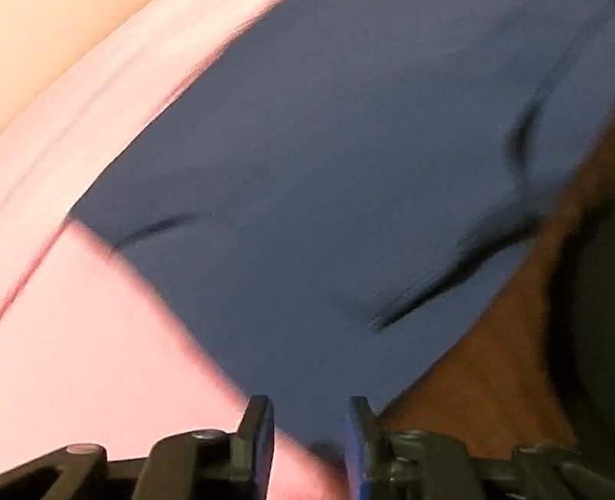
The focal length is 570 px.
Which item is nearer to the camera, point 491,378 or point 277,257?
point 491,378

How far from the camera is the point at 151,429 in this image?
0.24 m

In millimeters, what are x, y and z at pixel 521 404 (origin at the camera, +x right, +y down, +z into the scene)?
(89, 64, 217)

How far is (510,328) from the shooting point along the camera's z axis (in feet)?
0.70

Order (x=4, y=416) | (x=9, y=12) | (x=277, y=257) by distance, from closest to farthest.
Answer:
(x=277, y=257), (x=4, y=416), (x=9, y=12)

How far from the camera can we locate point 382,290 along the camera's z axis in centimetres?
21.4

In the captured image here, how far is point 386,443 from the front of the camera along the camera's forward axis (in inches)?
4.03

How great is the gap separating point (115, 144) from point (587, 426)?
1.665 feet

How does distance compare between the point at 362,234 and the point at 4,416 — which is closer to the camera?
the point at 362,234

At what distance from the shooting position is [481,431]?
208mm

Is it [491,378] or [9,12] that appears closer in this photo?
[491,378]

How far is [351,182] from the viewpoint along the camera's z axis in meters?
0.26

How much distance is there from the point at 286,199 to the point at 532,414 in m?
0.15

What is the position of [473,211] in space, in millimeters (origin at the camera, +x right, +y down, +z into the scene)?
(64, -15, 211)

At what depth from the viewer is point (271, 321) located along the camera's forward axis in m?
0.24

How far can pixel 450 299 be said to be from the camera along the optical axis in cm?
20.0

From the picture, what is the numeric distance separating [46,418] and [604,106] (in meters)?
0.33

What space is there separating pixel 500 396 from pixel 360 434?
0.411ft

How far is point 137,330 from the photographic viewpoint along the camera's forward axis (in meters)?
0.30

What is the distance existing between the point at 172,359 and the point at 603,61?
0.25 m

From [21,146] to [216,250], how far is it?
816 millimetres

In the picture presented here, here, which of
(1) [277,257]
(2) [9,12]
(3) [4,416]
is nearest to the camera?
(1) [277,257]

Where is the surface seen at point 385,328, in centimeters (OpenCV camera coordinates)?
(2.9, 2.9, 20.7)
